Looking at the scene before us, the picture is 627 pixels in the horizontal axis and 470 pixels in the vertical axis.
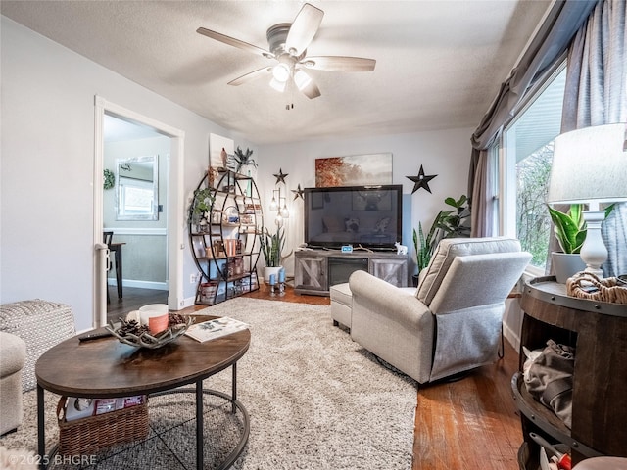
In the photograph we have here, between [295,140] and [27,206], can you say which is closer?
[27,206]

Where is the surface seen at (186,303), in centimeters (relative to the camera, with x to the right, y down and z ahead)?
(-156, 84, 358)

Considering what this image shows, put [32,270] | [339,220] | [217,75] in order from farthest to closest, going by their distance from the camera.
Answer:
[339,220] → [217,75] → [32,270]

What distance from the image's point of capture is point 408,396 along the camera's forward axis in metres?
1.69

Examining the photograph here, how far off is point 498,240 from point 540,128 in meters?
1.37

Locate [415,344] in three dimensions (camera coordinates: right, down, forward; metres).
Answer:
(0.62, 0.66, 1.76)

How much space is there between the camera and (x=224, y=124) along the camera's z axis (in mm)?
4113

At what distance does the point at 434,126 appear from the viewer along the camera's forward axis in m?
4.12

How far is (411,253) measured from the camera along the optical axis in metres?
4.39

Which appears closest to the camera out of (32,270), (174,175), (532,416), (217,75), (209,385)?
(532,416)

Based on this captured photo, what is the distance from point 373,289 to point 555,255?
1.05 m

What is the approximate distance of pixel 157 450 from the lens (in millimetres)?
1259

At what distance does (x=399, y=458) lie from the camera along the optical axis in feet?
4.01

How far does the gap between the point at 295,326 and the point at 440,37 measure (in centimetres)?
268

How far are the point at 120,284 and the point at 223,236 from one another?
1541 millimetres

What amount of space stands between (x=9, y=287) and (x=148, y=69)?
205 centimetres

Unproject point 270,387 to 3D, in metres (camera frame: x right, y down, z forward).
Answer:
(-0.26, 0.92, 1.77)

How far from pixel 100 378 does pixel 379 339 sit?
1.61 m

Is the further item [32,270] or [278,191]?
[278,191]

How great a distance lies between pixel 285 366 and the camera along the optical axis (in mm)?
2027

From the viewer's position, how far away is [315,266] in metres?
4.21

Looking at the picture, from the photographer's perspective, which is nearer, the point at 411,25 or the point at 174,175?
the point at 411,25

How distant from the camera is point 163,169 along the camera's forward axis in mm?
4578
